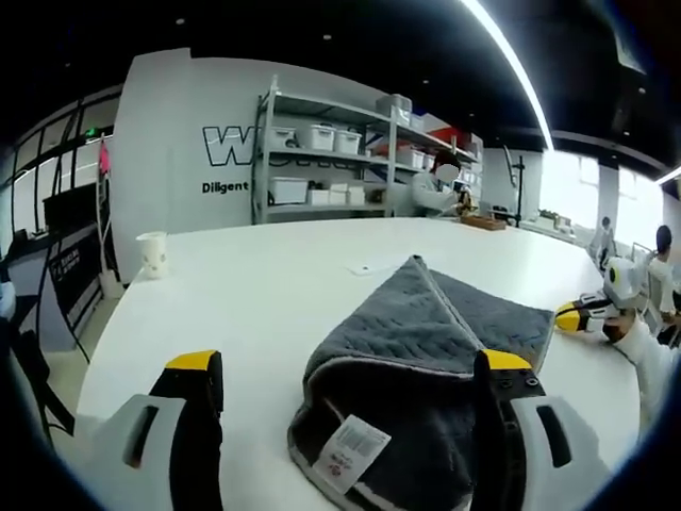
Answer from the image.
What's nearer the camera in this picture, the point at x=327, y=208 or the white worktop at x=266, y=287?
the white worktop at x=266, y=287
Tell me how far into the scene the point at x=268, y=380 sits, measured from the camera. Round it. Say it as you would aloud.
seventeen centimetres
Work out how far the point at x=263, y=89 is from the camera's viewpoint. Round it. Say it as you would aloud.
two hundred one centimetres
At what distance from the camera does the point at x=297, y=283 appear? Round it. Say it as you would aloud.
thirty-eight centimetres
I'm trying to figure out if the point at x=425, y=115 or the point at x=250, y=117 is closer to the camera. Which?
the point at x=250, y=117
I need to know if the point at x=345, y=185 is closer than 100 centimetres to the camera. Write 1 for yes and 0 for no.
0
